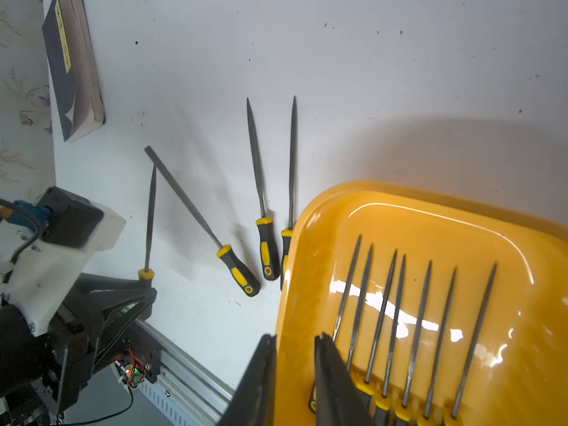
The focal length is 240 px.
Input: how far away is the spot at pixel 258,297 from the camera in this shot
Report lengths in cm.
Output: Roughly 27.3 cm.
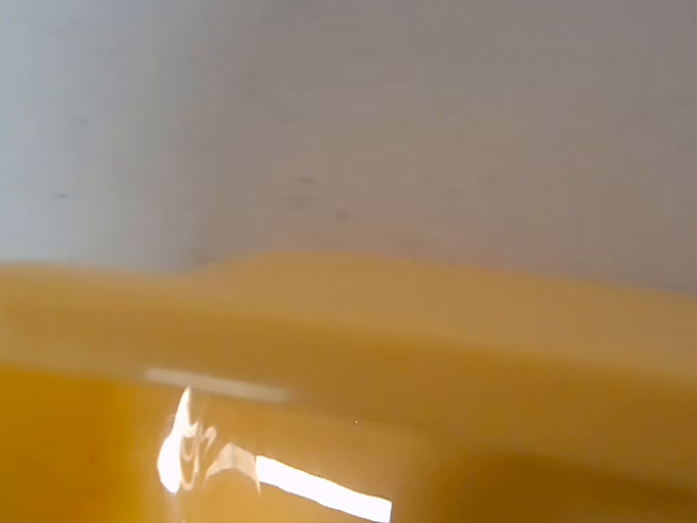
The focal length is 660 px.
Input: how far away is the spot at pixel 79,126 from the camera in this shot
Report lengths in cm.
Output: Roughly 11.3 cm.
